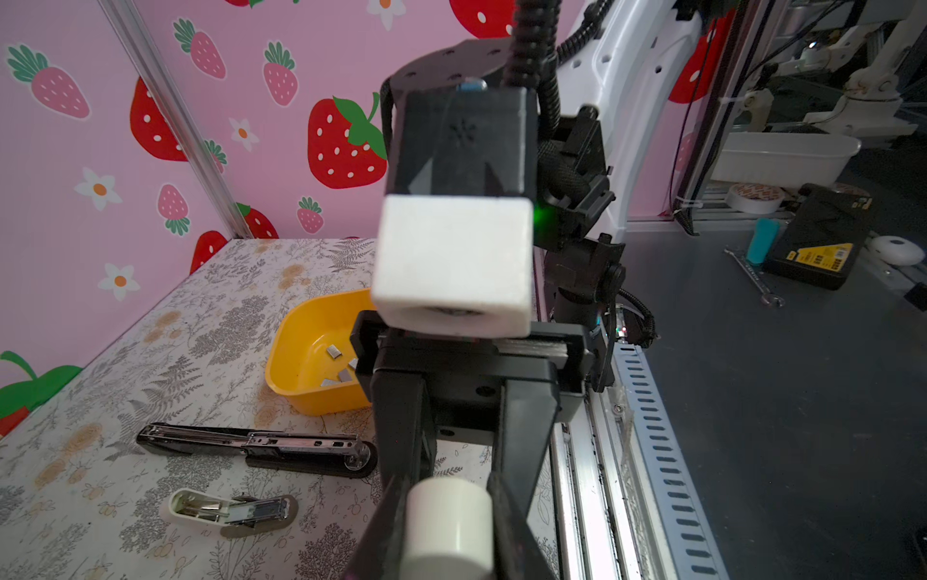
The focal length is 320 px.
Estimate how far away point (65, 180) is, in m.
0.52
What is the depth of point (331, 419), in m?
0.41
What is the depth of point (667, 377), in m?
0.41
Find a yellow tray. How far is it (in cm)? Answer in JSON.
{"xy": [316, 325], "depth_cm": 49.9}
